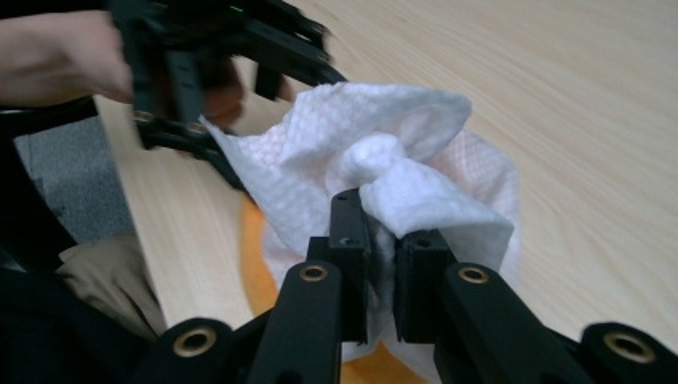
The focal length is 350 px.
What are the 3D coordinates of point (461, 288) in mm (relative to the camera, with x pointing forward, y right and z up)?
(64, 23, -18)

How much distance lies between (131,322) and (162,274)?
0.117 meters

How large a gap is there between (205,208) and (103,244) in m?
0.176

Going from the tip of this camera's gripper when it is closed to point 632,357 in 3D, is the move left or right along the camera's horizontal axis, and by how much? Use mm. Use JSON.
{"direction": "right", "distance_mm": 35}

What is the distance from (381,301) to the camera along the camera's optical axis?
0.089 m

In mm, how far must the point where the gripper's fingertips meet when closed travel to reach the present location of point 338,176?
15

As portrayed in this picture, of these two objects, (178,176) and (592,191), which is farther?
(178,176)

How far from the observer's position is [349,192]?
106 mm

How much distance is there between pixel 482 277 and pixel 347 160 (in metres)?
0.052

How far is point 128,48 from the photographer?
0.160 m

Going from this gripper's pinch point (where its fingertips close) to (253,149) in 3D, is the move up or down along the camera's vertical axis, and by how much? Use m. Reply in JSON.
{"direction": "up", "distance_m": 0.022}

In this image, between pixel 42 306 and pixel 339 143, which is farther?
pixel 42 306

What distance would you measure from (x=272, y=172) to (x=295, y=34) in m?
0.120

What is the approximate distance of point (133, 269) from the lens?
338mm

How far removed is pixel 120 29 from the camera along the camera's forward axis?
0.527ft

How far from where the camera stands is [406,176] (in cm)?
9.1

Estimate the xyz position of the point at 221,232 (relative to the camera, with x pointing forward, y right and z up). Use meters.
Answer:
(0.256, -0.086, -0.030)

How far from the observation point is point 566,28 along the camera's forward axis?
0.367m

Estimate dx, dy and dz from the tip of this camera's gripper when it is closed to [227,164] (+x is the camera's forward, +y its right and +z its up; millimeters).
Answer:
(46, -59, 19)

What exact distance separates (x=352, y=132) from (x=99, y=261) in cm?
35.5

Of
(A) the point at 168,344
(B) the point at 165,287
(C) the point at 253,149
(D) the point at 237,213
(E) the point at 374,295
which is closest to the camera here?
(A) the point at 168,344

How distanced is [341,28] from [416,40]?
3.65 inches

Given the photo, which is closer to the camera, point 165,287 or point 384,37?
point 165,287

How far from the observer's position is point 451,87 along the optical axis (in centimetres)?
32.8

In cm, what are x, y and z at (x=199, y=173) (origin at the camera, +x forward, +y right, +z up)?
(29.4, -11.8, 1.6)

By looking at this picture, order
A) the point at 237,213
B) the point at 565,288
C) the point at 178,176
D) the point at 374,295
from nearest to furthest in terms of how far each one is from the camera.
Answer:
the point at 374,295 < the point at 565,288 < the point at 237,213 < the point at 178,176

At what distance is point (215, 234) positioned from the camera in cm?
25.6
